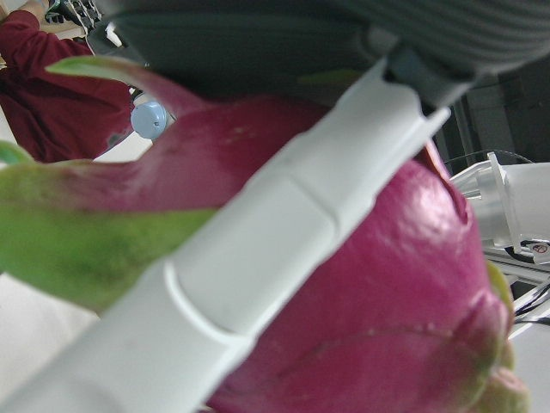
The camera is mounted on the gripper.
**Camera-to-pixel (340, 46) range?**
Approximately 3.3in.

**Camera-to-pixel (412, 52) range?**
Approximately 3.0in.

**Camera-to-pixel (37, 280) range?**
Approximately 3.5in.

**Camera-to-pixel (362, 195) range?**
Approximately 2.9in.

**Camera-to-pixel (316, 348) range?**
Approximately 3.3in.

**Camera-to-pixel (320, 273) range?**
Approximately 3.3in.

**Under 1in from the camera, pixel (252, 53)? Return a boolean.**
false

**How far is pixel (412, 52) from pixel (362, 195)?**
approx 1.2in

